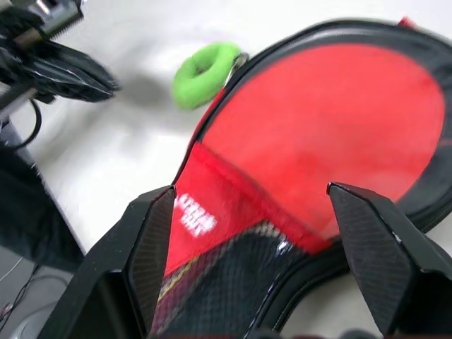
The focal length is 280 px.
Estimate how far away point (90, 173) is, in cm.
28.6
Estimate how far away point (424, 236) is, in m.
0.066
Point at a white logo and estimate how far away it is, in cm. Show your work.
Position in the image: (196, 220)
Opposite edges: (183, 224), (200, 207)
Span in the image = √((200 - 183)² + (224 - 207)²) = 24 px
Actual span ≈ 1.5 cm
Depth = focal length × actual span / span in the image = 280 × 1.5 / 24 = 17.5 cm
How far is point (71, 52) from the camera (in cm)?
20.9
